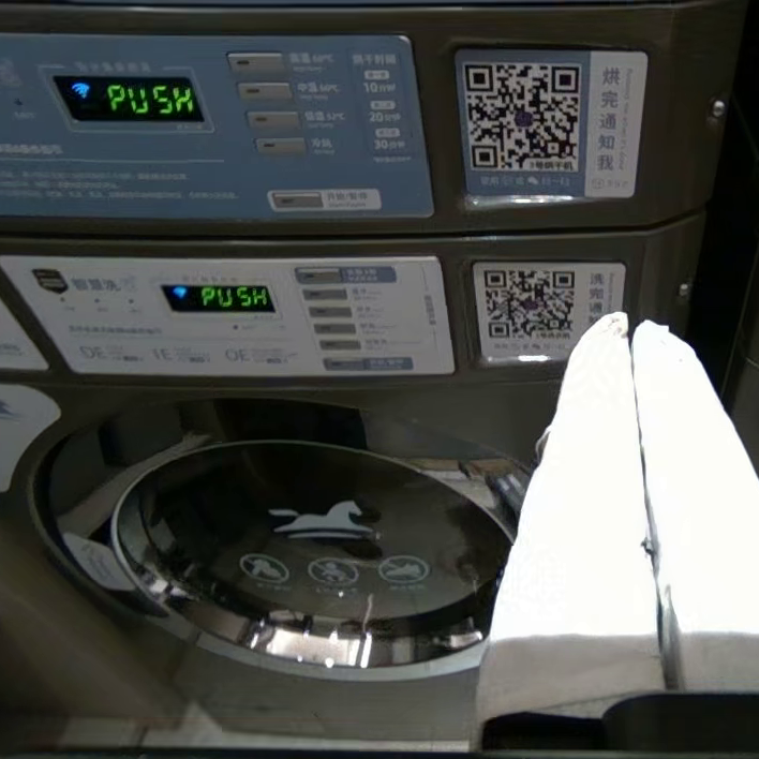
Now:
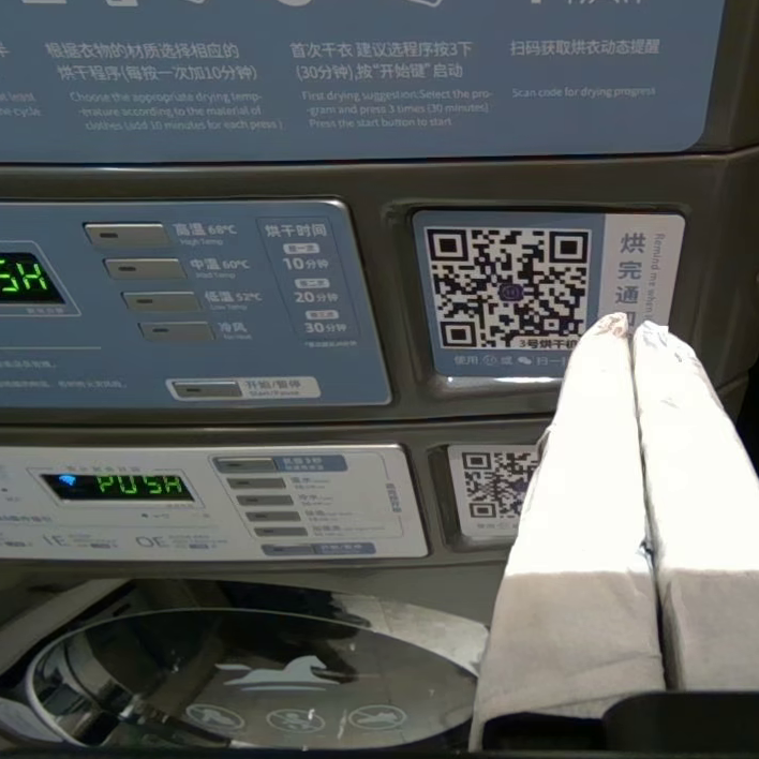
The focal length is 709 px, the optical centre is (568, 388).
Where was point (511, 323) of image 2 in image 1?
[524, 146]
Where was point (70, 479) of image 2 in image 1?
[182, 291]
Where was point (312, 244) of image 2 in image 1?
[384, 72]
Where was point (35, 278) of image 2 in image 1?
[185, 101]
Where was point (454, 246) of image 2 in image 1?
[483, 78]
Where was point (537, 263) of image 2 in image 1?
[543, 93]
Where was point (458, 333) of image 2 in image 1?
[484, 156]
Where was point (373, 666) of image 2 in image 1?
[404, 507]
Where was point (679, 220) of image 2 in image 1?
[643, 56]
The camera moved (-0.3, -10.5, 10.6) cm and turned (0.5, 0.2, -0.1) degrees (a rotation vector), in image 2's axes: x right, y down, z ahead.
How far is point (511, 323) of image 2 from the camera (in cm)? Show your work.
Same point in image 1: (524, 146)
Lens distortion: small
With the camera's turn undone = (524, 146) rotated by (-0.5, -0.2, 0.1) degrees = (522, 153)
Disparity in y = 153 - 323 = -170 px
Pixels from centre = 153 - 388 = -235 px
Depth = (focal length × move down - pixels from centre × move ahead) / disparity = (709 × (-10.5) - (-235) × 10.6) / (-170) = (-7444.5 - (-2491)) / (-170) = -4953.5 / (-170) = 29.1 cm
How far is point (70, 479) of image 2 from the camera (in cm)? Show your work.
Same point in image 1: (182, 291)
Lens distortion: small
With the camera's turn undone = (182, 291) rotated by (-0.5, -0.2, 0.1) degrees = (179, 296)
Disparity in y = 296 - 479 = -183 px
Pixels from centre = 296 - 388 = -92 px
Depth = (focal length × move down - pixels from centre × move ahead) / disparity = (709 × (-10.5) - (-92) × 10.6) / (-183) = (-7444.5 - (-975.2)) / (-183) = -6469.3 / (-183) = 35.4 cm
